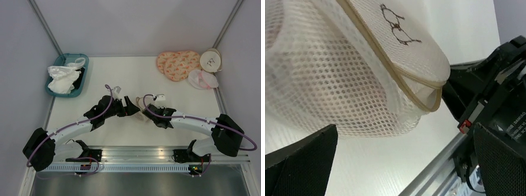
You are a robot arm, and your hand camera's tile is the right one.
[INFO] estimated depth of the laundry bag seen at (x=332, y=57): 16.7cm
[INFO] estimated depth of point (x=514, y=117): 20.4cm
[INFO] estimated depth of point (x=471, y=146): 46.7cm
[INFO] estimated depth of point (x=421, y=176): 37.0cm
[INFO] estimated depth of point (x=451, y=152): 43.2cm
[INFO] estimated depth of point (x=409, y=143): 35.1cm
